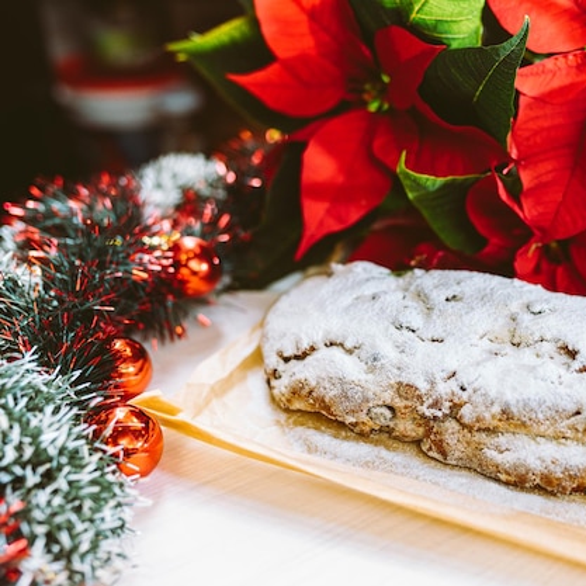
> From this vantage point, how far off is the red christmas ornament at (x=129, y=437) in millimeters? Number only.
555
> Measure longest side of the red christmas ornament at (x=129, y=437). (in millimeters) Number only.
35
> Distance, the christmas stollen loaf at (x=531, y=384) to the red christmas ornament at (x=129, y=437) in millimeters? Number only.
184
